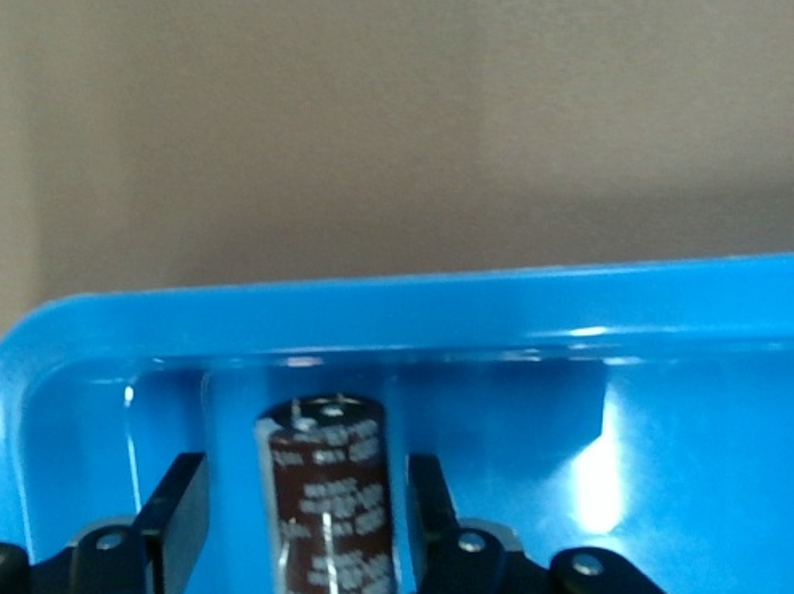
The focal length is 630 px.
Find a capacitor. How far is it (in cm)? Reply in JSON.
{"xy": [336, 509], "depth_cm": 13.3}
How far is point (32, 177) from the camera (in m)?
0.170
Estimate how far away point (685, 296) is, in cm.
10.7
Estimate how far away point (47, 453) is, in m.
0.150
